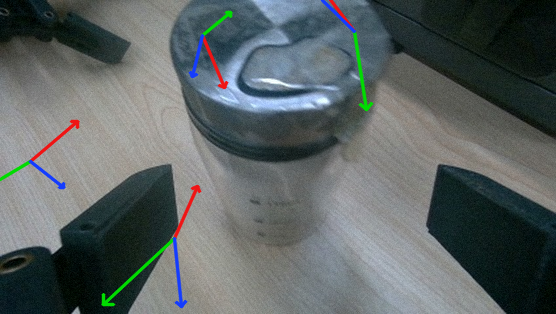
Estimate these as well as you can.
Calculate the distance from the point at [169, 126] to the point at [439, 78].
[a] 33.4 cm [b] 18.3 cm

[b]

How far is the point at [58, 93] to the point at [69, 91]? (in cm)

0.7 cm

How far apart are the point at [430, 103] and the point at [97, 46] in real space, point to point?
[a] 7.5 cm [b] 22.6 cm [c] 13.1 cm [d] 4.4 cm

[b]

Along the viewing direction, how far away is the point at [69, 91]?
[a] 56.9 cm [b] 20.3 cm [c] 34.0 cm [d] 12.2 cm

[b]

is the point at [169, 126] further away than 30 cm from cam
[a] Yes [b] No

[b]

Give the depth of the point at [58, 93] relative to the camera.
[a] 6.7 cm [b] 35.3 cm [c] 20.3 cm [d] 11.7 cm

[c]

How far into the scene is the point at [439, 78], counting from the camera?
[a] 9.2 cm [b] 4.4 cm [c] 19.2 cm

[c]

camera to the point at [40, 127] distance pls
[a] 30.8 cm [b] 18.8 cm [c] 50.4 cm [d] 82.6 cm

[b]

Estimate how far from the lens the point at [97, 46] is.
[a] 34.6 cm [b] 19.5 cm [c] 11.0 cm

[b]

